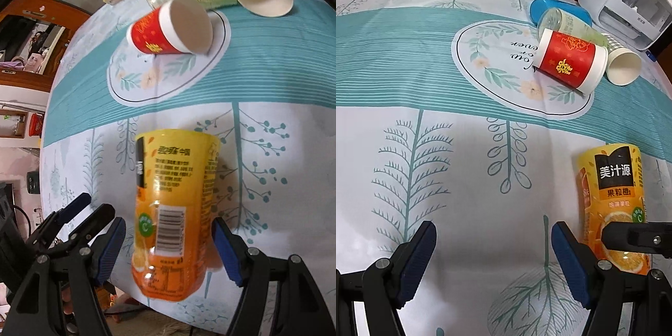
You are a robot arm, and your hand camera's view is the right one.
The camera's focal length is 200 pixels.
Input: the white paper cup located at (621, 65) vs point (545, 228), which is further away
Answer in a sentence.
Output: In terms of distance to the camera, between the white paper cup located at (621, 65) and point (545, 228) the larger belongs to the white paper cup located at (621, 65).
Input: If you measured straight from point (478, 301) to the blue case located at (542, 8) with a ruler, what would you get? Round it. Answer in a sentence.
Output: distance from point (478, 301) to the blue case located at (542, 8) is roughly 39 centimetres
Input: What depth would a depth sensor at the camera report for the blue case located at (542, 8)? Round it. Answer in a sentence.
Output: The blue case located at (542, 8) sits 24 centimetres from the camera.
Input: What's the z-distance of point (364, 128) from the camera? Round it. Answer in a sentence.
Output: The estimated depth of point (364, 128) from the camera is 14 centimetres.
